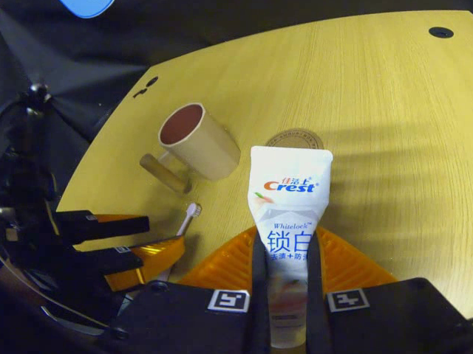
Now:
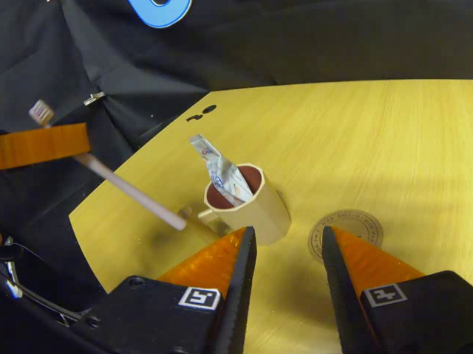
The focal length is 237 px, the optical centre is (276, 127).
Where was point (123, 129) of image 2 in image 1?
[75, 125]
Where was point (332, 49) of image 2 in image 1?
[253, 4]
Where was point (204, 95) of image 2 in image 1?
[145, 71]
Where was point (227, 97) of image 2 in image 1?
[166, 67]
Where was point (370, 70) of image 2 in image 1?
[292, 17]
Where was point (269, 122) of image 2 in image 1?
[209, 79]
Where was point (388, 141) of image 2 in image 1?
[315, 71]
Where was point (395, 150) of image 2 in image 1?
[323, 76]
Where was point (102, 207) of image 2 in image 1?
[81, 200]
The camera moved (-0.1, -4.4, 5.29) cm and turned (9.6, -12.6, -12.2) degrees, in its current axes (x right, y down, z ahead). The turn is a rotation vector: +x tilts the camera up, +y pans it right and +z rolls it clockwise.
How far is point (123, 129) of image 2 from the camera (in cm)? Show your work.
In image 1: (75, 125)
Lens distortion: too large to triangulate
Depth ~ 96.0 cm
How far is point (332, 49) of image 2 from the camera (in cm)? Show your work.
In image 1: (253, 4)
Lens distortion: too large to triangulate
Depth ~ 50.1 cm
